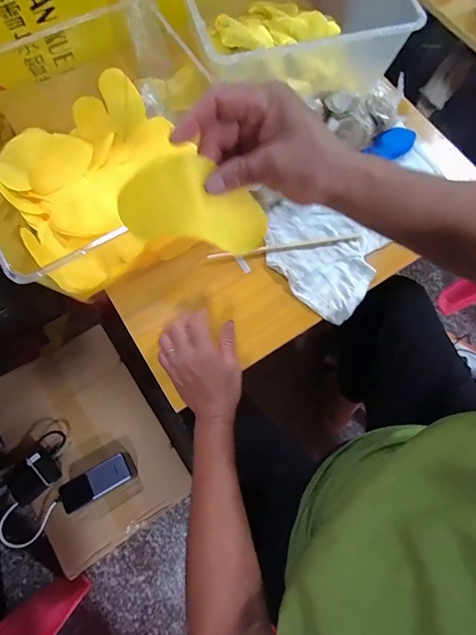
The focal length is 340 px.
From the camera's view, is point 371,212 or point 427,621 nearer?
point 427,621

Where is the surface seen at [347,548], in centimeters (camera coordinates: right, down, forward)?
(7.8, 16.4, 24.5)

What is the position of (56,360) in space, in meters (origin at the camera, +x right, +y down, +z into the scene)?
(-0.386, 0.091, 0.734)

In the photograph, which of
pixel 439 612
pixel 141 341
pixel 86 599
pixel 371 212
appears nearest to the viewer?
pixel 439 612

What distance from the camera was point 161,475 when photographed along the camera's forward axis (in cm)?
70.7

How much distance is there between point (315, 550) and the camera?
0.256 m

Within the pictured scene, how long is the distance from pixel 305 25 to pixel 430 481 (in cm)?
61.6

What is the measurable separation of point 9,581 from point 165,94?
1.037m

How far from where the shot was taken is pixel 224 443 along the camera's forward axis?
0.382 m

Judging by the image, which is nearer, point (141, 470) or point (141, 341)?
point (141, 341)

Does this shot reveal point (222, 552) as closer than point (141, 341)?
Yes

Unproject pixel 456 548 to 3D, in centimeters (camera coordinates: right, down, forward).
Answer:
(13.1, 13.9, 20.7)

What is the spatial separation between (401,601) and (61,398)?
706 millimetres

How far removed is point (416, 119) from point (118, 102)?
0.491 metres

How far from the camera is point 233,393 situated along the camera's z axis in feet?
1.309

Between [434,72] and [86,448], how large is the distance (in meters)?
1.125

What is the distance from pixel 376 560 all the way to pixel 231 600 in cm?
14.5

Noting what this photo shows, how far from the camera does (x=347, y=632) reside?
0.205 m

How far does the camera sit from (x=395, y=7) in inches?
19.39

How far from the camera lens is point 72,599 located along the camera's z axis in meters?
0.743

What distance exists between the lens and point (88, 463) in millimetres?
699

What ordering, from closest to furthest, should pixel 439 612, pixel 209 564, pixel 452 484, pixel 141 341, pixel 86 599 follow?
pixel 439 612 → pixel 452 484 → pixel 209 564 → pixel 141 341 → pixel 86 599

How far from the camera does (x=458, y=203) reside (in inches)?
10.67
